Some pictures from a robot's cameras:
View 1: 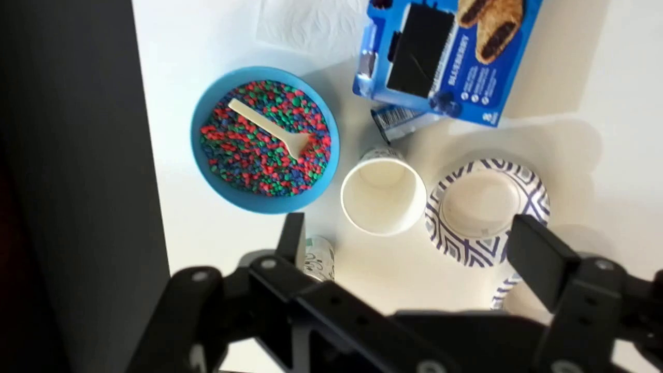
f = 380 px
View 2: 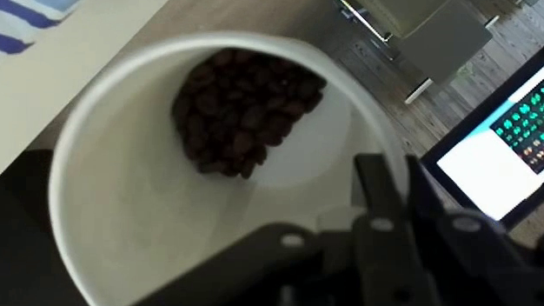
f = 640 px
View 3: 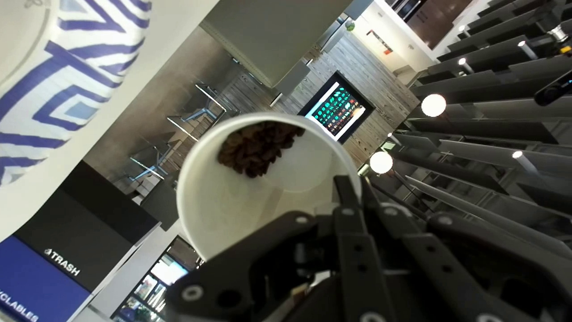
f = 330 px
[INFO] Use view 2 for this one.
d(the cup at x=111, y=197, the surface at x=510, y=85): 463.0 cm
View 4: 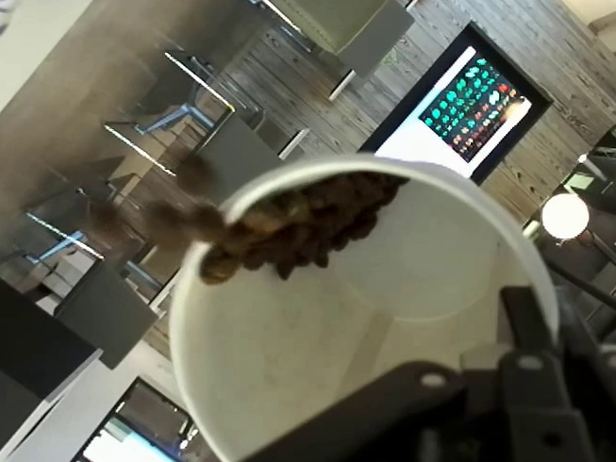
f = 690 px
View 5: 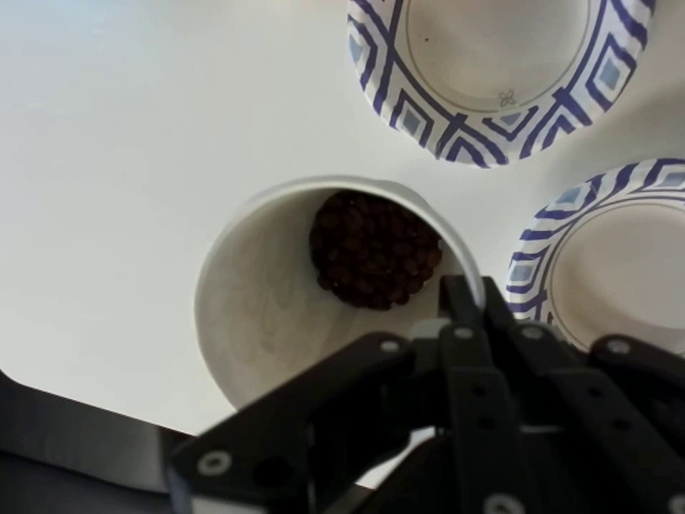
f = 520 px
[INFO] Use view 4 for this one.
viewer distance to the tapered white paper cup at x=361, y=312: 22.7 cm
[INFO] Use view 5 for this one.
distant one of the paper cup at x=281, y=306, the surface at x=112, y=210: The surface at x=112, y=210
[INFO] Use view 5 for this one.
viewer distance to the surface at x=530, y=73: 29.1 cm
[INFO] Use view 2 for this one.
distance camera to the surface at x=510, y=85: 445.4 cm
